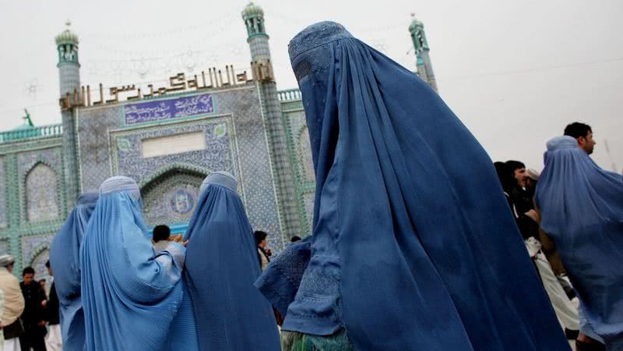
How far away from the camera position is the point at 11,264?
12.2 feet

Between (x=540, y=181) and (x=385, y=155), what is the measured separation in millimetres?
1823

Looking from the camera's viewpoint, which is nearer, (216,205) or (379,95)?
(379,95)

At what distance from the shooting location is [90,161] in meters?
10.0

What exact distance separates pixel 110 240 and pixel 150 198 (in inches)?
342

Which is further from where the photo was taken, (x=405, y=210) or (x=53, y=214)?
(x=53, y=214)

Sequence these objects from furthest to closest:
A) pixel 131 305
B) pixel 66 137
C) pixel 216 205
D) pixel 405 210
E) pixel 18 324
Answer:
pixel 66 137 > pixel 18 324 > pixel 216 205 > pixel 131 305 > pixel 405 210

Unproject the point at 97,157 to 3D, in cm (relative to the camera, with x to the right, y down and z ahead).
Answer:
(-414, -35, 1009)

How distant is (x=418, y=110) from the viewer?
0.90m

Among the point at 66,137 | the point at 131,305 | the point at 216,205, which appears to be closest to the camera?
the point at 131,305

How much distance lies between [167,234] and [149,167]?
7.85 metres

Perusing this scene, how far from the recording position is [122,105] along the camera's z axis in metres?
10.4

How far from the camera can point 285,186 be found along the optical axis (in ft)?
33.2

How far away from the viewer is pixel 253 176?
33.2ft

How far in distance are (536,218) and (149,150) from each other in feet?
29.4

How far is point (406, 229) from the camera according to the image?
0.79 m

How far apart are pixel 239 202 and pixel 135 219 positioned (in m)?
0.47

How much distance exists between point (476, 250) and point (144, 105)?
34.2 ft

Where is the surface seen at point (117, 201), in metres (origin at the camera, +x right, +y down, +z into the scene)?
(-0.79, 0.11, 2.11)

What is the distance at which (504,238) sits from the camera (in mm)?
854

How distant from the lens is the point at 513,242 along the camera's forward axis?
0.86m

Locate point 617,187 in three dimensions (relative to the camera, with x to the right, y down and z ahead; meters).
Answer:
(1.24, 0.05, 2.12)

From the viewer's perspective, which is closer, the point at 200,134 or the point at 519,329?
the point at 519,329
